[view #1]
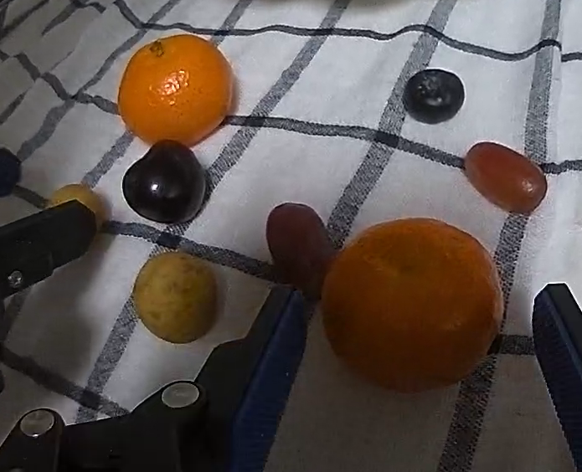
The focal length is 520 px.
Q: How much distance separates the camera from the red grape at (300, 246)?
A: Estimated at 15.3cm.
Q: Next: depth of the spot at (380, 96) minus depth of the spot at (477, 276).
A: Close to 7.9cm.
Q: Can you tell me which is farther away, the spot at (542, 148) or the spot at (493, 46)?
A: The spot at (493, 46).
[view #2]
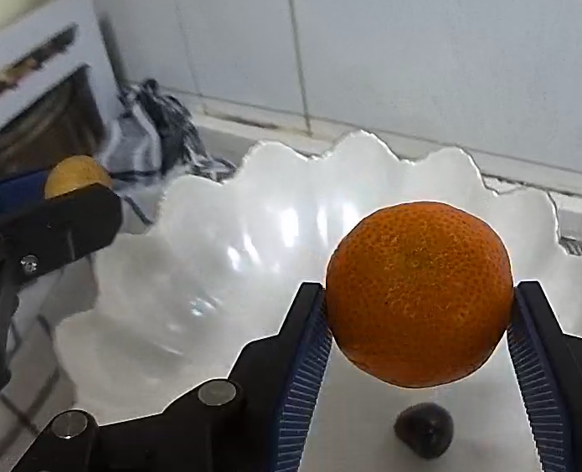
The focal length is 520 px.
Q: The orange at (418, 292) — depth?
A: About 10.5cm from the camera.
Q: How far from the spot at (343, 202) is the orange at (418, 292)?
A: Roughly 23.6cm in a straight line.
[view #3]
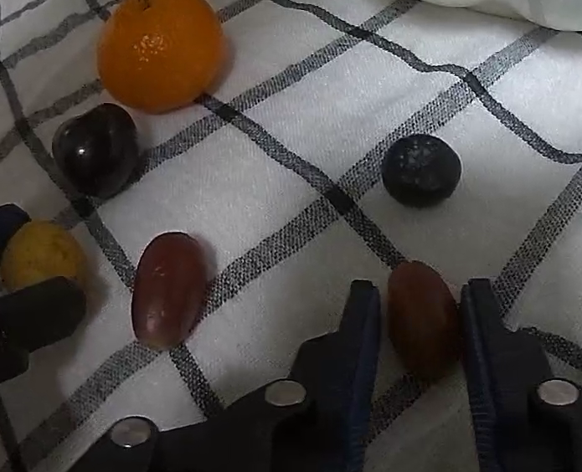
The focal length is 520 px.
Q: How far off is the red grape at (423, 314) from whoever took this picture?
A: The camera is 11.7cm from the red grape at (423, 314).
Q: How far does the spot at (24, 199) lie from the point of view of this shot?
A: Looks like 17.3cm.
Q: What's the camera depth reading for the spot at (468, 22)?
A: Estimated at 18.2cm.
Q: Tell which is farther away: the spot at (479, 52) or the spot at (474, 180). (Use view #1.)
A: My answer is the spot at (479, 52).
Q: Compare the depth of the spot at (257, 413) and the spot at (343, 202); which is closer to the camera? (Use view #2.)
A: the spot at (257, 413)
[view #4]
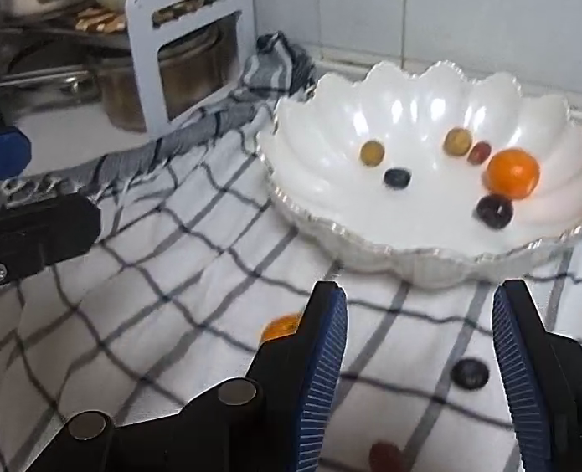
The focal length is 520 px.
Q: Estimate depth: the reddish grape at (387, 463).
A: That's 24.9cm.
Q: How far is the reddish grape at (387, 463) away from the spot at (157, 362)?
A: They're about 16.2cm apart.
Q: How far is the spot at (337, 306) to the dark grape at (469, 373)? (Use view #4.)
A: My estimate is 20.2cm.
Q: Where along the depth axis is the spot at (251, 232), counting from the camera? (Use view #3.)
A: Somewhere near 15.3cm.
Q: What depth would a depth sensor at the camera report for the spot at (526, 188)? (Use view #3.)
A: Looks like 14.2cm.
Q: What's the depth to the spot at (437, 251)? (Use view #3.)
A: Approximately 13.9cm.
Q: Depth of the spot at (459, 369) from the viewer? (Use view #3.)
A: The spot at (459, 369) sits about 12.1cm away.
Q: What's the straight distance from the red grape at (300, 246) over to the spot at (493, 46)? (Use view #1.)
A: Straight line: 12.5cm.
